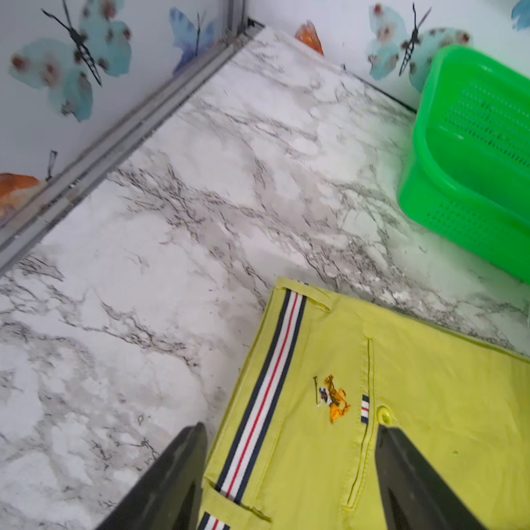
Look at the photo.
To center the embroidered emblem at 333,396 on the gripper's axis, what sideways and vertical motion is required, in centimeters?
right: 3.5 cm, down: 9.8 cm

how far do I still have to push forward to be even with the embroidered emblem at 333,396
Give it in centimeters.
approximately 10.2 cm

